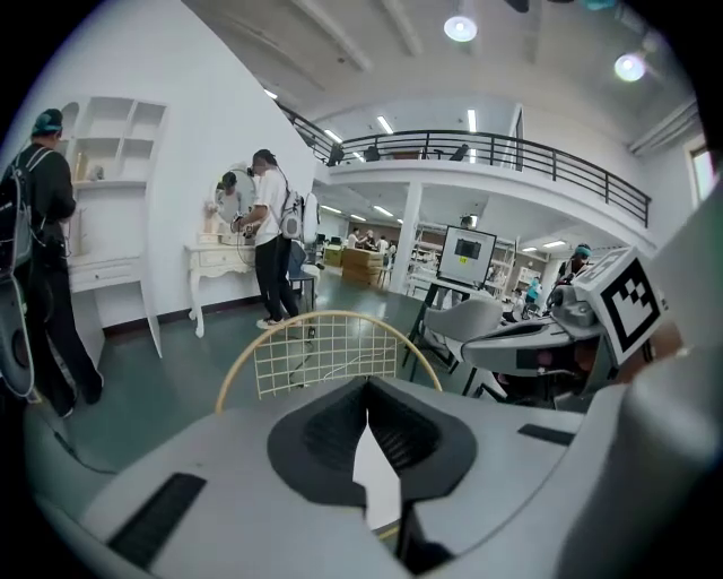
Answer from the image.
Distance of the spot at (257, 302) from the lens, in centimeters? Just the number.

196

Distance of the spot at (357, 274) from the lens, in centimeters? Just the number.

399

Distance of the spot at (453, 147) from the lens, in centimeters? Just the number.

260

Distance of the spot at (294, 183) from the lens, in centimeters? Just the number.

189

